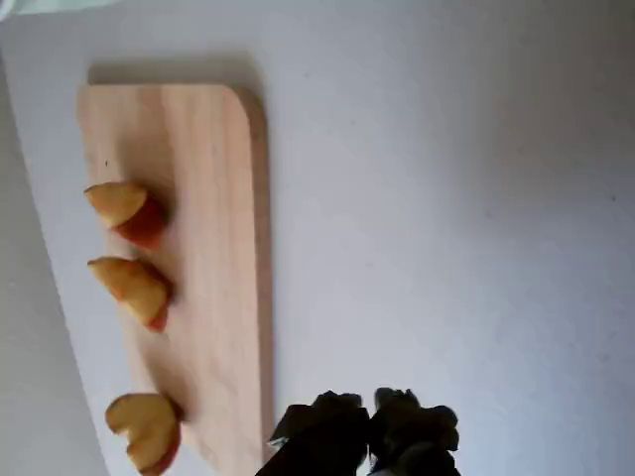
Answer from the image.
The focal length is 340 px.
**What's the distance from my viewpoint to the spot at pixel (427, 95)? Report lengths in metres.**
approx. 0.109 metres

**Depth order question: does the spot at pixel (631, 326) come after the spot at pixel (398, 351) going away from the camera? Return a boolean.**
false

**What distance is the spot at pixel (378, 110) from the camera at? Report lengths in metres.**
approx. 0.119 metres

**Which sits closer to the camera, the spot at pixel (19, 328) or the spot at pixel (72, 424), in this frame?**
the spot at pixel (19, 328)

